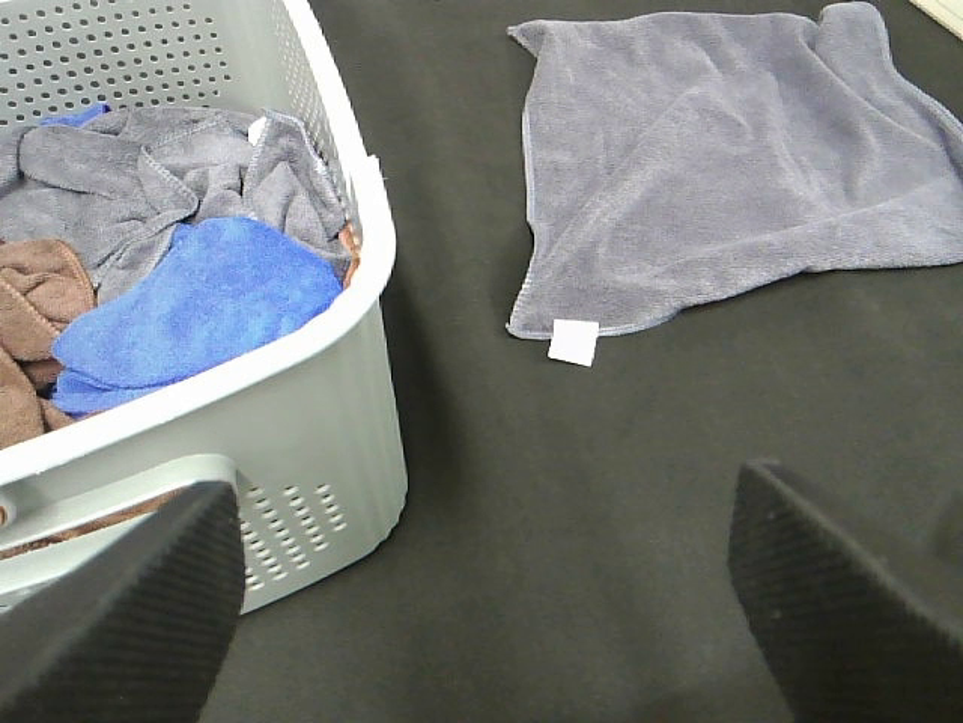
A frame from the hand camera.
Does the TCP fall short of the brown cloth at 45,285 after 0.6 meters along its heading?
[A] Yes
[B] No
B
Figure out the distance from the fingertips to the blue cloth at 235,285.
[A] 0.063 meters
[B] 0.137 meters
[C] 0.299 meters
C
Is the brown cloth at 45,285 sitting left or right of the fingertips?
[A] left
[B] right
A
